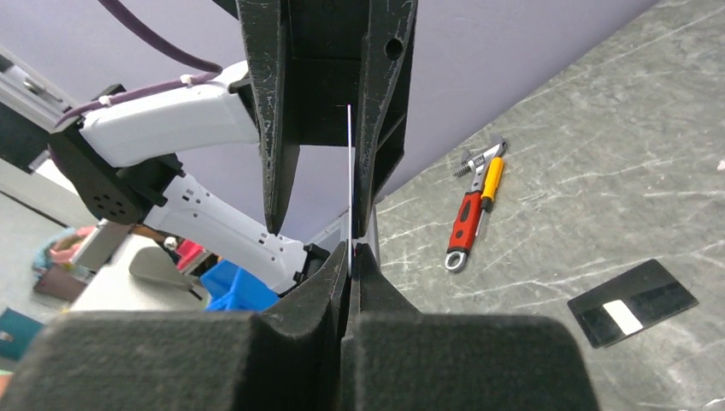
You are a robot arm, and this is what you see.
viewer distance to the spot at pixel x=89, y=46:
636mm
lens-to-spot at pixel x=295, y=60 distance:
186mm
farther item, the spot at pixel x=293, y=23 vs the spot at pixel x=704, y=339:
the spot at pixel x=704, y=339
